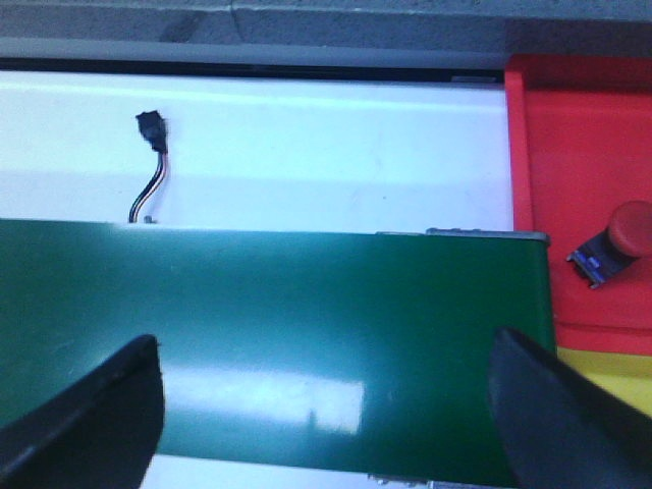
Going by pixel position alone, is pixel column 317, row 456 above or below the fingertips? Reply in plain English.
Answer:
Pixel column 317, row 456 appears below the fingertips in the shot.
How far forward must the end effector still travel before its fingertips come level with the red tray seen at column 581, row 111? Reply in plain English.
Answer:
The red tray lies ahead of the gripper tips, along the gripper axis, by 35.0 cm.
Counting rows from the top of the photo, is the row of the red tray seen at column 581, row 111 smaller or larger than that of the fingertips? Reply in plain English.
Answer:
The row number is smaller for the red tray seen at column 581, row 111.
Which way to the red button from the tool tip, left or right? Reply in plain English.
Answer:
Horizontally, the red button is offset from the gripper to the right.
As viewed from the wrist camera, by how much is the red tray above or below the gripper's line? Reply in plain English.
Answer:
According to the wrist camera, the red tray sits relative to the claw's center line at 1.6 cm up.
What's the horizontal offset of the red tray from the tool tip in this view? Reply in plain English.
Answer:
The left/right gap between the gripper fingers and the red tray measures 21.7 cm to the right.
